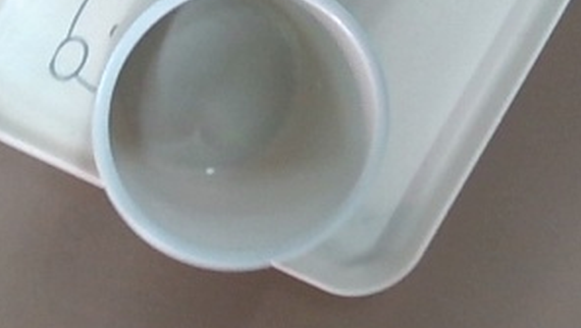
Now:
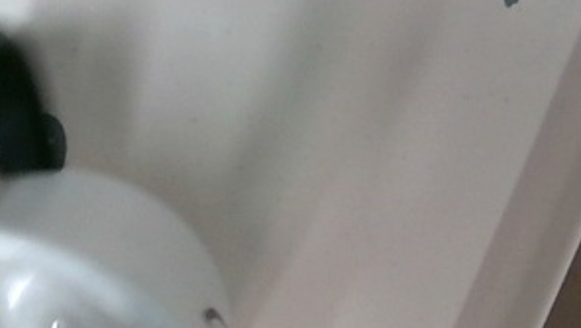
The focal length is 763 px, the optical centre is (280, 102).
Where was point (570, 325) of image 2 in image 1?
[519, 113]
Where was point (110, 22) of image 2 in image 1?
out of view
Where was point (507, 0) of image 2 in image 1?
out of view
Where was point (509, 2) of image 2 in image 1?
out of view
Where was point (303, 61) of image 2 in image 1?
out of view
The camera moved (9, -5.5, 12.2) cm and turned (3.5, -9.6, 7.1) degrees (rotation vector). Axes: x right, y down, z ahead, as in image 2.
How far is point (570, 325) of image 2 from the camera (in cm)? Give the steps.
In image 1: (519, 113)
Lens distortion: small
Corrected for the turn = (519, 113) rotated by (-3.5, 9.6, -7.1) degrees = (671, 122)
Shift in y = 122 - 325 = -203 px
Pixels from centre = 122 - 102 = 20 px
Depth = (focal length · move down - pixels from centre · move ahead) / shift = (763 · (-5.5) - 20 · 12.2) / (-203) = (-4196.5 - 244) / (-203) = -4440.5 / (-203) = 21.9 cm
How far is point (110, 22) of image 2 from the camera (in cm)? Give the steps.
In image 1: out of view, so can't triangulate
Depth by eye ≈ 19.5 cm
